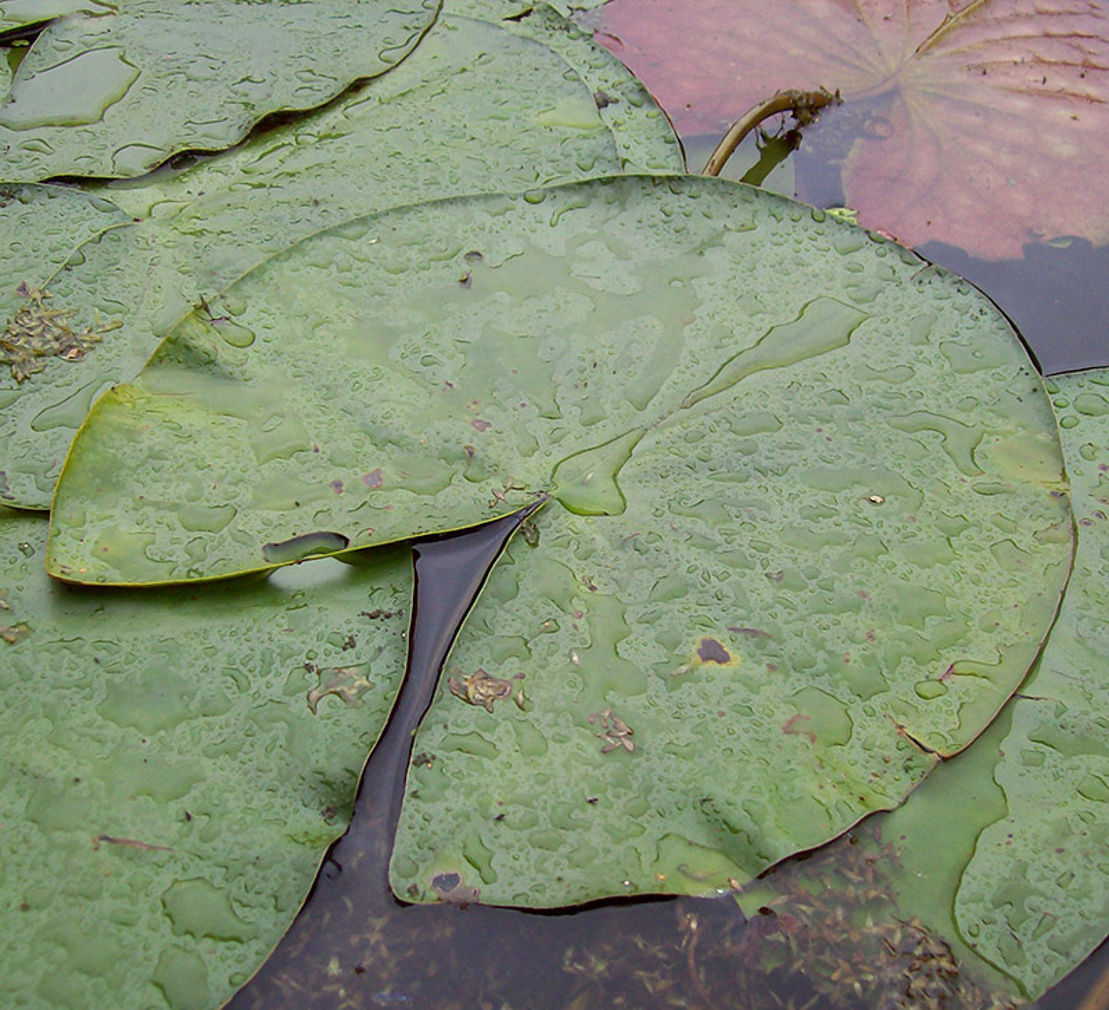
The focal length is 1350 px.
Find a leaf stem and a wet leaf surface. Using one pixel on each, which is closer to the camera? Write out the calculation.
Leaf stem: at (765, 111), depth ≈ 39.4 cm
Wet leaf surface: at (648, 510), depth ≈ 30.3 cm
Depths: 30.3 < 39.4
Closer to the camera: wet leaf surface
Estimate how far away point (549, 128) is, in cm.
38.4
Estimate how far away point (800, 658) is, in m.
0.284
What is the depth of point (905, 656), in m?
0.286
